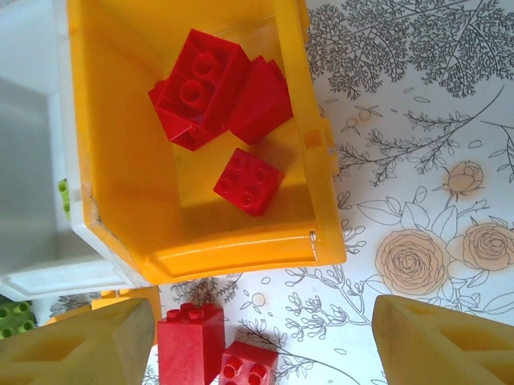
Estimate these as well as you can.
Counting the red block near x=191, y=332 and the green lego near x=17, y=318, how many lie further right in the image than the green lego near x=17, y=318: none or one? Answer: one
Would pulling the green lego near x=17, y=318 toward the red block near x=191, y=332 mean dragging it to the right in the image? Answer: yes
